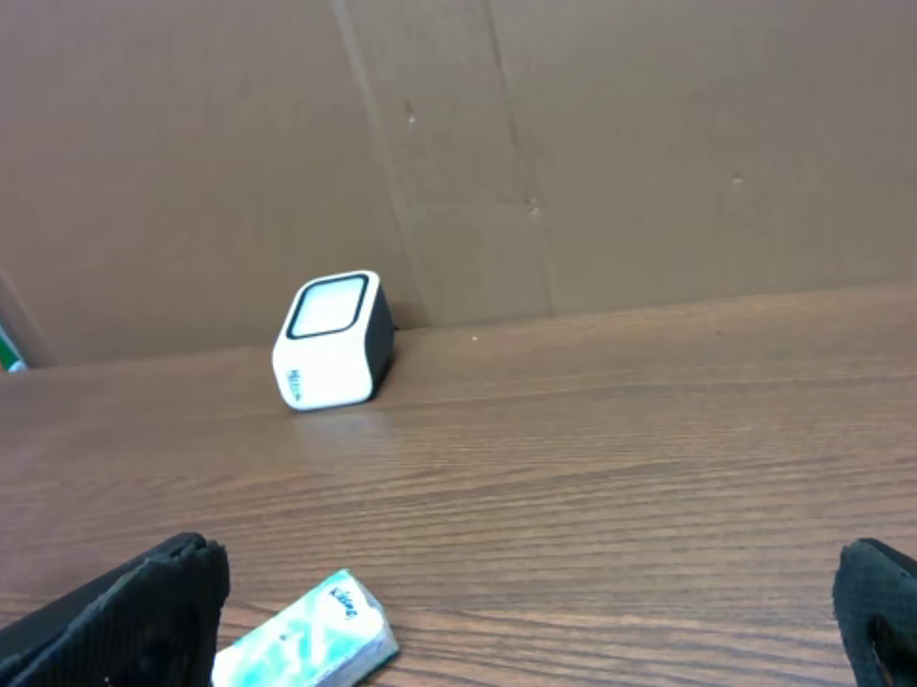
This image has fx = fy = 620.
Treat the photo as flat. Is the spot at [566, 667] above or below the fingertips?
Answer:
below
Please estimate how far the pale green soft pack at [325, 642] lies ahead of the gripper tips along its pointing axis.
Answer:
13.4 cm
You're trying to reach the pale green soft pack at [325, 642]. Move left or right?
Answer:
left
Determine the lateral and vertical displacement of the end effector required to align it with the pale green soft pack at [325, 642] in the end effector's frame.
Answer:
10.4 cm to the left / 18.0 cm down
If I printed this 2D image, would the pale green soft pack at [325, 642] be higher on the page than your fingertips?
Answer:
no
